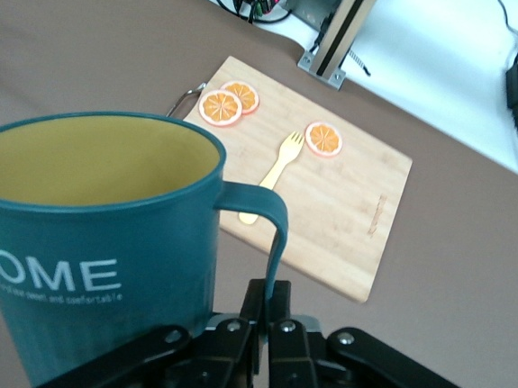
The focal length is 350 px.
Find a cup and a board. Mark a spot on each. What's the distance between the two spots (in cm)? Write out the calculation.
Cup: pixel (104, 241), depth ≈ 8.7 cm
Board: pixel (347, 218), depth ≈ 48.2 cm
Difference in the image plane ≈ 12.9 cm
Depth difference = 48.2 - 8.7 = 39.5 cm
Total distance = √(difference in the image plane² + depth difference²) = √(12.9² + 39.5²) = 41.6 cm
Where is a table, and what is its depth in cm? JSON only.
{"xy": [468, 259], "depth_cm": 53.3}
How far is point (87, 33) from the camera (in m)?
0.498
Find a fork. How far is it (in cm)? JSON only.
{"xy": [275, 166], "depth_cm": 47.7}
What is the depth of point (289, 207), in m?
0.464
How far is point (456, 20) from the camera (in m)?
0.772
